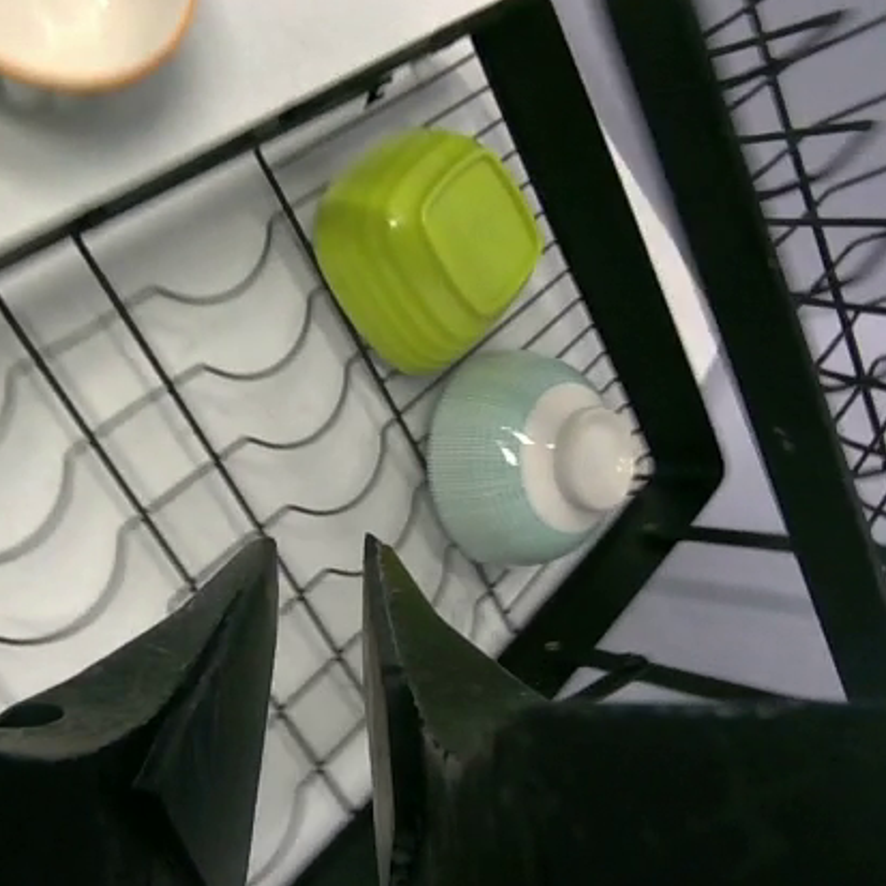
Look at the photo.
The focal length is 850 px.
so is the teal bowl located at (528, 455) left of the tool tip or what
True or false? false
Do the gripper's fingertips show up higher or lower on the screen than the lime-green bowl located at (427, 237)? lower
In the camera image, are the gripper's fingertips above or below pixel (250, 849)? above
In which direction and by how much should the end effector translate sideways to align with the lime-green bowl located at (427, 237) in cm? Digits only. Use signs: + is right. 3.7
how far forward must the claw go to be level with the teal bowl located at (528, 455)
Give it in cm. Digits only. 16.5
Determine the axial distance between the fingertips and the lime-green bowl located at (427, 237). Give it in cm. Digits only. 20.9
